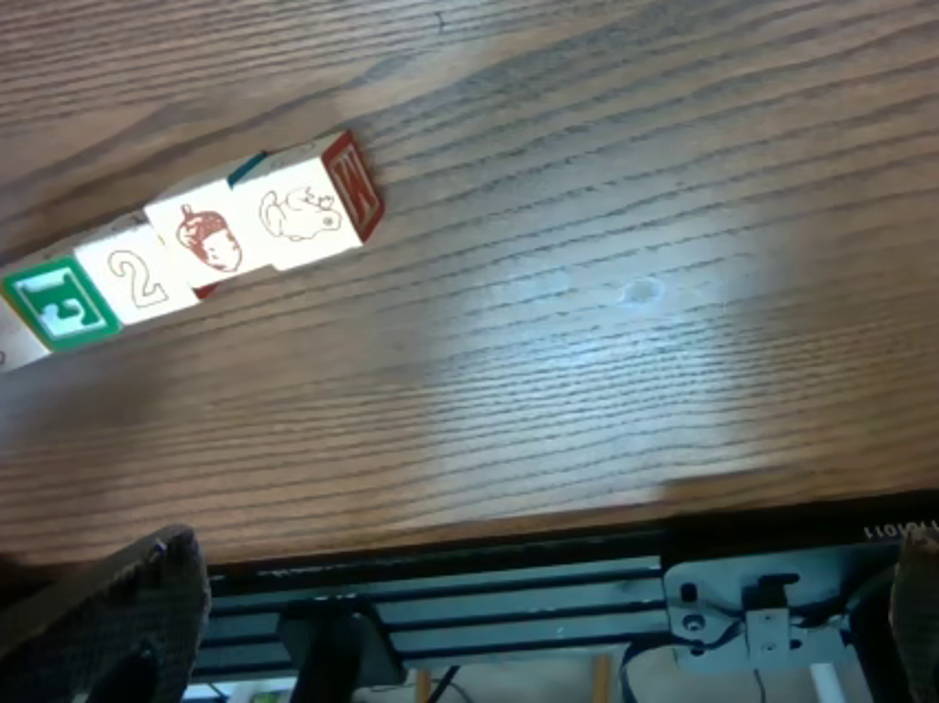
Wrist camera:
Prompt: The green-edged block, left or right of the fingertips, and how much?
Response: Left 161 mm.

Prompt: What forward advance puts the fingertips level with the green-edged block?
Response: Approx. 138 mm.

